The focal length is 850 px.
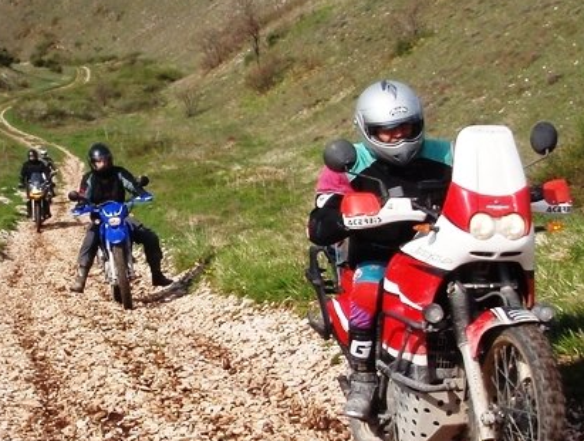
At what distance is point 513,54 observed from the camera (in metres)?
35.0

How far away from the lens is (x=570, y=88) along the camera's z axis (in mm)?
27899

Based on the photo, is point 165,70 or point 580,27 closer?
point 580,27

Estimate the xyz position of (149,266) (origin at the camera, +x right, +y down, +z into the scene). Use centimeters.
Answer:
(-253, 83, 1530)

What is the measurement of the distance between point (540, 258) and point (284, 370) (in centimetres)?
338

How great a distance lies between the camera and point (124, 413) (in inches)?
322

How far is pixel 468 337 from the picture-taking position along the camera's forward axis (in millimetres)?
5075

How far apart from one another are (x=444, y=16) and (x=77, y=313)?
3718 cm

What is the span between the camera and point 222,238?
17.3m

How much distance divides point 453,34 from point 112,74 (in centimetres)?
4433

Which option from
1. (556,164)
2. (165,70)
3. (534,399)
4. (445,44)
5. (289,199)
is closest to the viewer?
(534,399)

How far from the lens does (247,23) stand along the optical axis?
225 feet

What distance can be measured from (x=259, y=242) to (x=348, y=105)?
28.7m

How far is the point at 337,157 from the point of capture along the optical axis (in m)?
5.67

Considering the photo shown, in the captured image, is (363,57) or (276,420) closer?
(276,420)

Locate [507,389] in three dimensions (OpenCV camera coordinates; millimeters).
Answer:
(1281, 998, 4955)

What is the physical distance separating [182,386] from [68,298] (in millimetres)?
6244

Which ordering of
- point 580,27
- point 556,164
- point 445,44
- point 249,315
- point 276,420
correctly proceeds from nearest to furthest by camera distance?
point 276,420 → point 249,315 → point 556,164 → point 580,27 → point 445,44

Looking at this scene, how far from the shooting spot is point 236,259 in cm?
1361

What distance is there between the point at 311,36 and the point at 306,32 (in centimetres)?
196

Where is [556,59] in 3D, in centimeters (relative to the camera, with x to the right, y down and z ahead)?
(985, -599, 3178)

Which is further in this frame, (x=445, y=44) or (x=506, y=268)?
(x=445, y=44)

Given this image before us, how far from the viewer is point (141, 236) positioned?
48.1 feet
